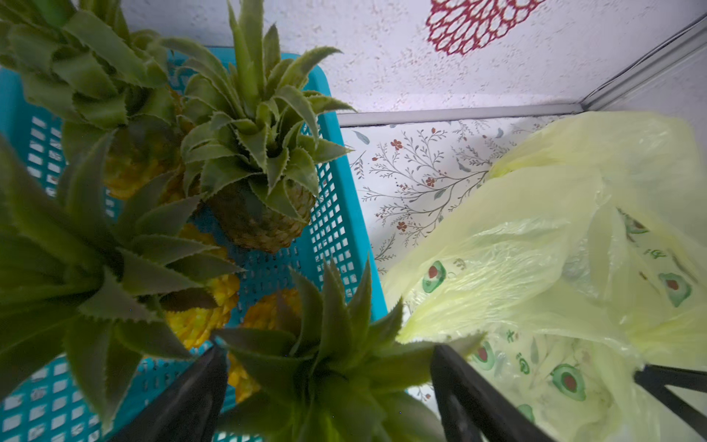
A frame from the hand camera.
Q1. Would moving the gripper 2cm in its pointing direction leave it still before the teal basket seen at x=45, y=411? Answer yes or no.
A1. yes

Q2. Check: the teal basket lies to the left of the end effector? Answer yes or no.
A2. yes

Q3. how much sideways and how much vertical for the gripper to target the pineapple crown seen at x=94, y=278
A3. left 10.5cm, up 1.8cm

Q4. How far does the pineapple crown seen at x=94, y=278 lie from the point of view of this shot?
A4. ~10.7cm

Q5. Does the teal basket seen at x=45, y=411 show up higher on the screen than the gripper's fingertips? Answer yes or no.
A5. no

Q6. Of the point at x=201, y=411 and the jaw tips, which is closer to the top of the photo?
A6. the jaw tips

